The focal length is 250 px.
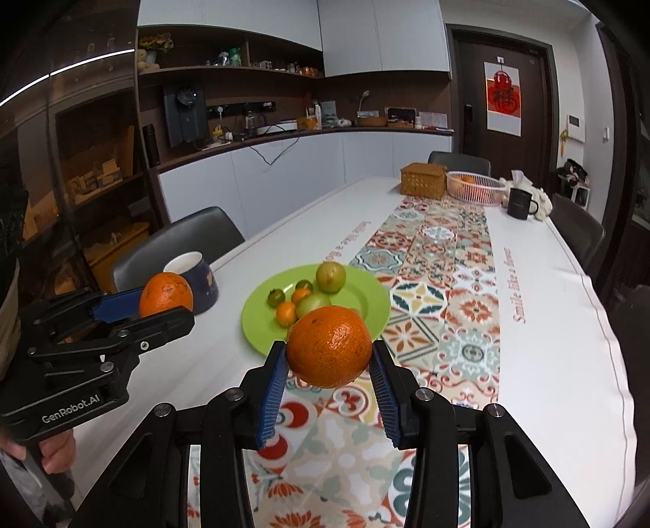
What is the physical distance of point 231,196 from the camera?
1.107 m

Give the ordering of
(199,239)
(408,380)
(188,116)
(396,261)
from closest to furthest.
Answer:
(408,380) < (396,261) < (199,239) < (188,116)

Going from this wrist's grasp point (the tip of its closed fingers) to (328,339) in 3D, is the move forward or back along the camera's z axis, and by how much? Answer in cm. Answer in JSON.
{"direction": "back", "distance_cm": 2.4}

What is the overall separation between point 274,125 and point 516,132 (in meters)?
2.020

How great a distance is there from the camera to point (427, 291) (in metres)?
0.401

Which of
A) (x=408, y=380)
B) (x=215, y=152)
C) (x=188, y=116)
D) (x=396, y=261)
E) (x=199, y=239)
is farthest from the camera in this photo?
(x=188, y=116)

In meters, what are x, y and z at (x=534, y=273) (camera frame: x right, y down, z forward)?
(0.450, -0.015, 0.412)

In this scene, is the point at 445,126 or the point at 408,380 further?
the point at 445,126

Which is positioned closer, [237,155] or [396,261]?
[396,261]

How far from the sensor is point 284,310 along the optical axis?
1.130ft

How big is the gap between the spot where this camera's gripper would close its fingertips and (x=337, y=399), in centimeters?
16.2

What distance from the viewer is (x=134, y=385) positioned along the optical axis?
26.6 cm

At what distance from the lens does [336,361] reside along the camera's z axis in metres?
0.103

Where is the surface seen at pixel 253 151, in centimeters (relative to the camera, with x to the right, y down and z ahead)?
(-38.8, -66.5, 113.5)

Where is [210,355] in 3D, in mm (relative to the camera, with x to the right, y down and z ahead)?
(-170, 109, 319)

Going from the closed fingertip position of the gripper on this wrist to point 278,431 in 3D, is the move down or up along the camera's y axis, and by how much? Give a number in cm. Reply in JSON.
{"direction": "down", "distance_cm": 12.5}

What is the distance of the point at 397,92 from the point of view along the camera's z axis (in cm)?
165.0

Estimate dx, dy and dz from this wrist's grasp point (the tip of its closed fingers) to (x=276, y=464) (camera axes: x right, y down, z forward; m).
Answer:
(-0.053, 0.147, 0.066)

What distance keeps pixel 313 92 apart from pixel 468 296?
2.451 meters

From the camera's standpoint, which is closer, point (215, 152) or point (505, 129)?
point (215, 152)

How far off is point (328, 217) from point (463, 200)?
52.8cm

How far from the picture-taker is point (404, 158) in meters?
1.728

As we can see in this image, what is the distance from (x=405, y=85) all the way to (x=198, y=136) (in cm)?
168.2

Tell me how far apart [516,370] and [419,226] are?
17.91 inches

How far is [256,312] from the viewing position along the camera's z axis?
1.216 feet

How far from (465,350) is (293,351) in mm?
274

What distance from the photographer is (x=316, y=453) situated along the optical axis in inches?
8.08
